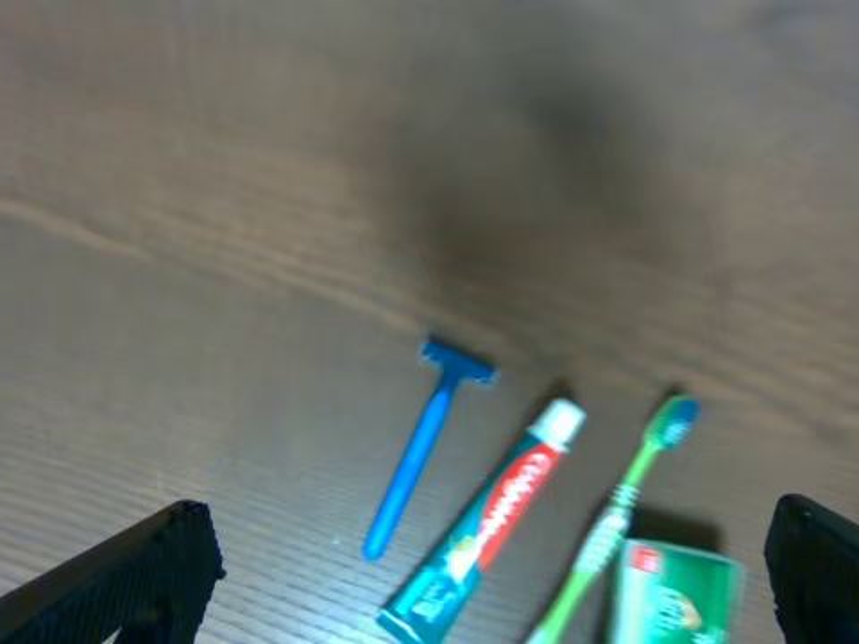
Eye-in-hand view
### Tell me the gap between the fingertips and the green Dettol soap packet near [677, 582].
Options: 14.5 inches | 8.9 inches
8.9 inches

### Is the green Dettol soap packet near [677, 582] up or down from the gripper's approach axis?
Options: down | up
down

